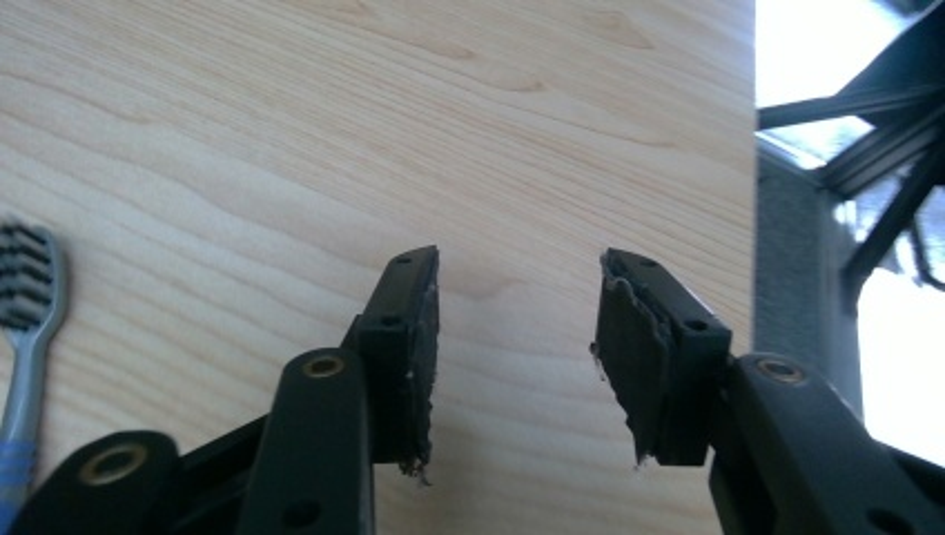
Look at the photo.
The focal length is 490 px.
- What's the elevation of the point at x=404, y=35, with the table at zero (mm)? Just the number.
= 0
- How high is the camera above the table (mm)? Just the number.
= 143
